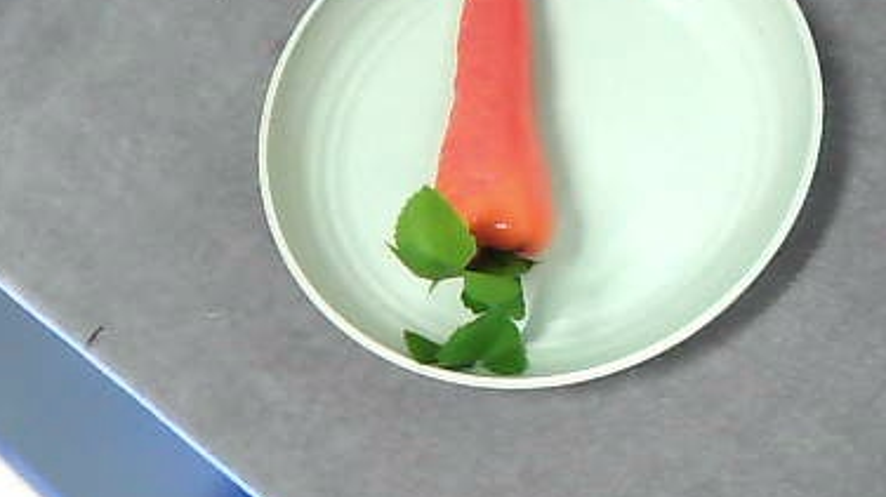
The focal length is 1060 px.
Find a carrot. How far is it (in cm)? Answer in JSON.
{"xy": [491, 168], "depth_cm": 34.8}
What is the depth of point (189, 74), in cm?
44.5
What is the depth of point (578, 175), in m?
0.39
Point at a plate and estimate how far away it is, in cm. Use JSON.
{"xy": [679, 102], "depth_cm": 38.9}
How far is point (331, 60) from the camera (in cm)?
41.1
